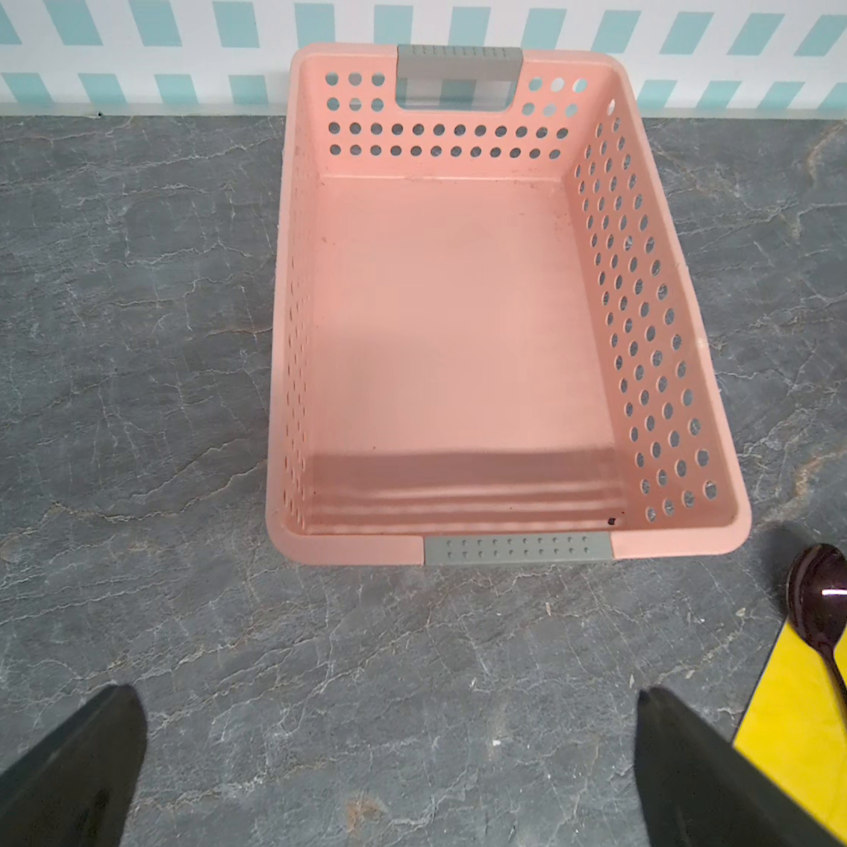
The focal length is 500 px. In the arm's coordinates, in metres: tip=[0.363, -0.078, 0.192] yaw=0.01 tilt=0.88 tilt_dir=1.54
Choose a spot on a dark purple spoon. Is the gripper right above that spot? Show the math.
Dark purple spoon: pixel (821, 606)
Where the gripper would land: (363, 685)
Gap right in the image: about 0.249 m
Gap up in the image: about 0.035 m
Image right, in the arm's axes = (cos(yaw), sin(yaw)) = (cos(0.01), sin(0.01)) = (1.000, 0.010)
Image up, in the arm's axes = (-sin(yaw), cos(yaw)) = (-0.010, 1.000)
Move = gap right * image right + gap up * image up = 0.249 * (1.000, 0.010) + 0.035 * (-0.010, 1.000) = (0.249, 0.037) m
Target = tip + move = (0.363, -0.078) + (0.249, 0.037) = (0.612, -0.041) m
Length of the move = sqrt(0.249^2 + 0.037^2) = 0.252 m
Lined up (within 0.02 m)? 0.252 >= 0.02, so no
